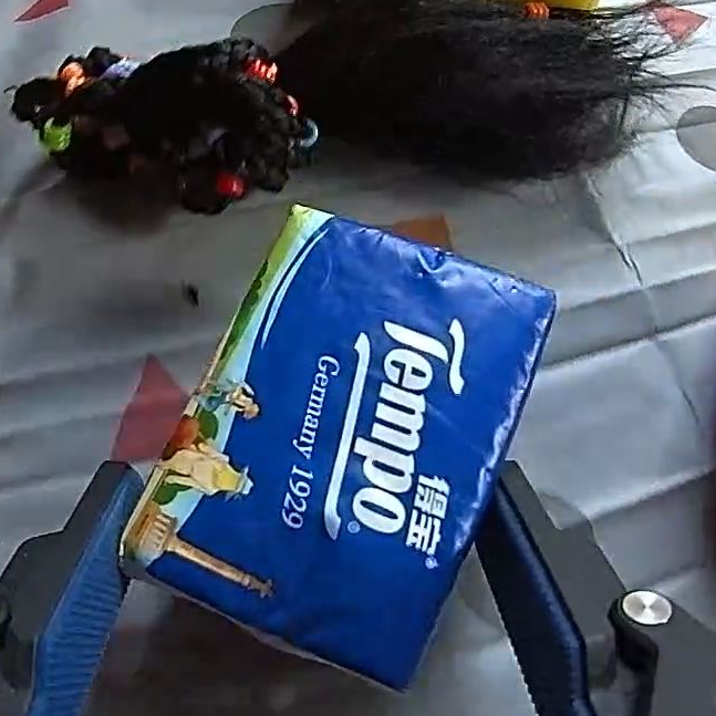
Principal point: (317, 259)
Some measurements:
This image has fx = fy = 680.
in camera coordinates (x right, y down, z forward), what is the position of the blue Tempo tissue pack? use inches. (0.3, 0.9, 4.1)
